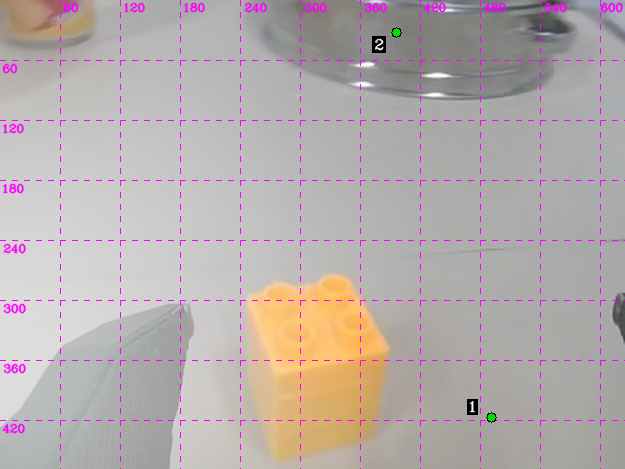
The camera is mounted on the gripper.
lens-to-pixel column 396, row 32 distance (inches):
14.7
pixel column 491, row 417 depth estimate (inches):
7.4
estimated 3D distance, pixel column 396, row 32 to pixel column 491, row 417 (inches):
10.1
